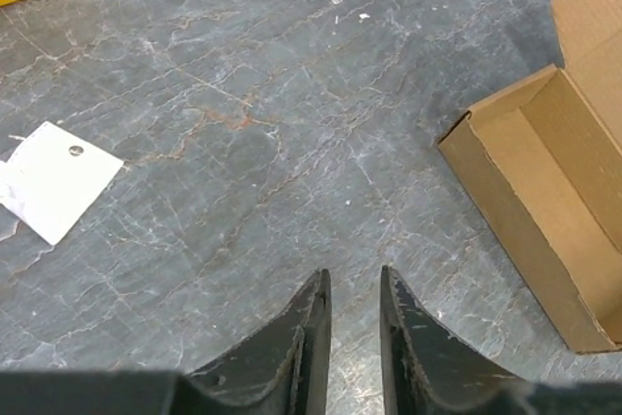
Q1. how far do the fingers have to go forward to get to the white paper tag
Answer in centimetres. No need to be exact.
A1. Still 13 cm.

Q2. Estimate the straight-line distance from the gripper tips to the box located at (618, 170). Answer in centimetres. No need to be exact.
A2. Around 30 cm, I'd say.

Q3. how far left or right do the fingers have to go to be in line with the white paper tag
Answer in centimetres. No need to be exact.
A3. From here, 17 cm to the left.

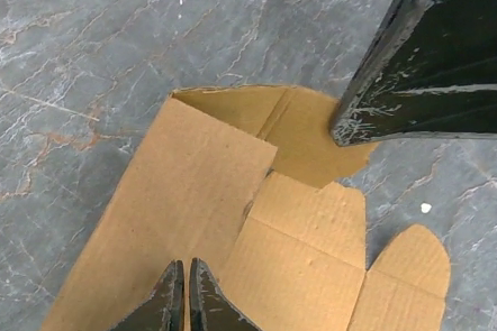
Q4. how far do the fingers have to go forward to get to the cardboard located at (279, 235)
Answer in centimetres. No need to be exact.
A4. Still 8 cm.

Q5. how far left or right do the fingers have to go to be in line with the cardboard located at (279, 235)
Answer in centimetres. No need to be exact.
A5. From here, 5 cm to the right.

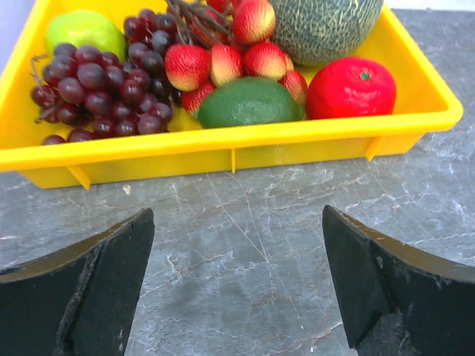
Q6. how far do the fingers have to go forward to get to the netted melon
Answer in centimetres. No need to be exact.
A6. Still 20 cm.

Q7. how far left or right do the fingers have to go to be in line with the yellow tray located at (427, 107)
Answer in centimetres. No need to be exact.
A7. From here, 16 cm to the right.

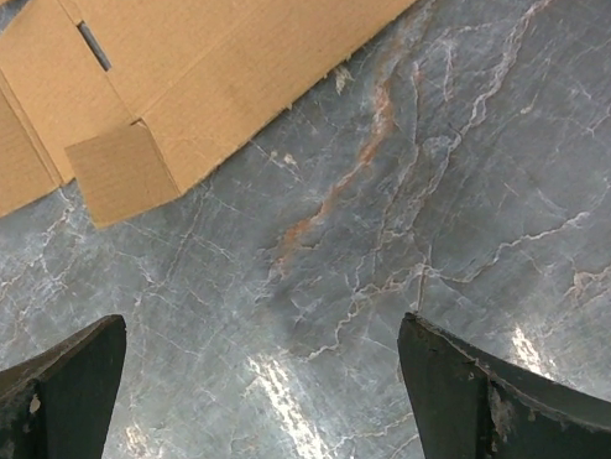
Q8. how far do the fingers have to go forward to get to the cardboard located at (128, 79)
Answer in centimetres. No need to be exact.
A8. Still 13 cm.

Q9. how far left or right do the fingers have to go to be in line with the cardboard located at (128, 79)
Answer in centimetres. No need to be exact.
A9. From here, 6 cm to the left.

